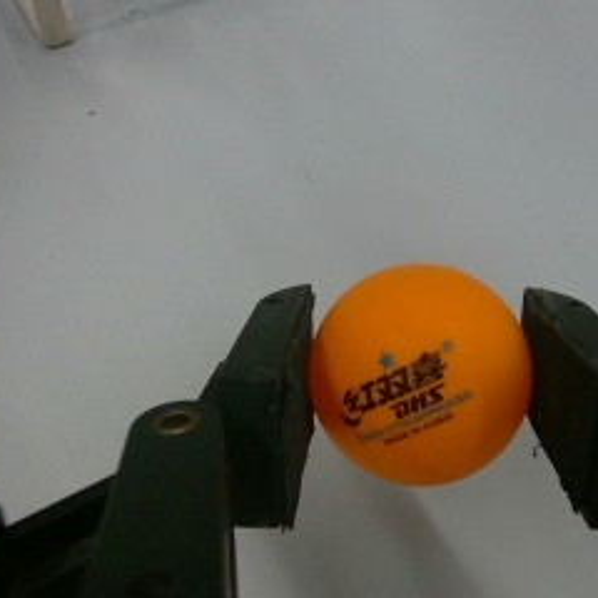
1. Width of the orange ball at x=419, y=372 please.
Around 3.2 centimetres, I'd say.
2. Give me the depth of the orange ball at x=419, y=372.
Somewhere near 7.0 centimetres.
